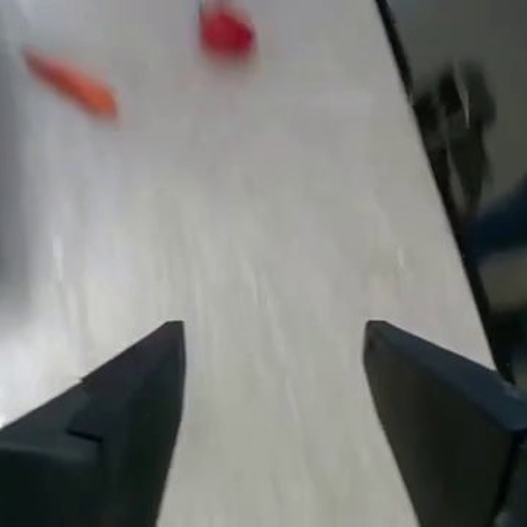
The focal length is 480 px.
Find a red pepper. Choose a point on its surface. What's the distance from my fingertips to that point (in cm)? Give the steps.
Where the fingertips would meet: pixel (276, 352), depth ~ 11.0 cm
Red pepper: pixel (226, 31), depth ~ 29.5 cm
Ahead = object depth - fingertip depth = 29.5 - 11.0 = 18.5 cm
Right of the fingertips ~ -1.4 cm
Down from the fingertips ~ -16.7 cm
Straight-line distance = sqrt(ahead**2 + right**2 + down**2) = sqrt(18.5**2 + (-1.4)**2 + (-16.7)**2) = 25.0 cm
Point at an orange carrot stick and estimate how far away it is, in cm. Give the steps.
Pixel: (76, 85)
Opposite edges: (27, 51), (116, 110)
Size in the image = sqrt((116 - 27)**2 + (110 - 51)**2) = 107 px
Physical size ~ 6.2 cm
Distance from the camera = focal length * physical size / size in the image = 480 * 6.2 / 107 = 27.8 cm
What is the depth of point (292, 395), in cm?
26.4
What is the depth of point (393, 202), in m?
0.318
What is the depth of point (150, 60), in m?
0.296
